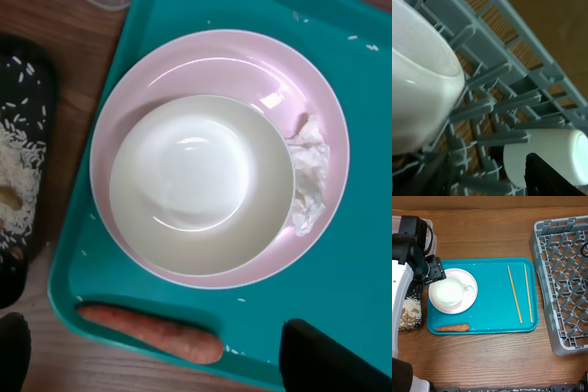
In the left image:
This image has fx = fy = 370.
### Specify the displacement of the fingertips to the round plate seen at [139, 90], resolved along the gripper's left-right, up-down and forward-back axes.
A: 12 mm left / 31 mm down / 191 mm forward
B: 12 mm left / 31 mm up / 191 mm forward
B

### Relative to the gripper, is the white bowl seen at [202, 185] on the left?
A: Yes
B: No
B

### The crumpled tissue seen at [308, 179] — left of the gripper or not?
A: Yes
B: No
B

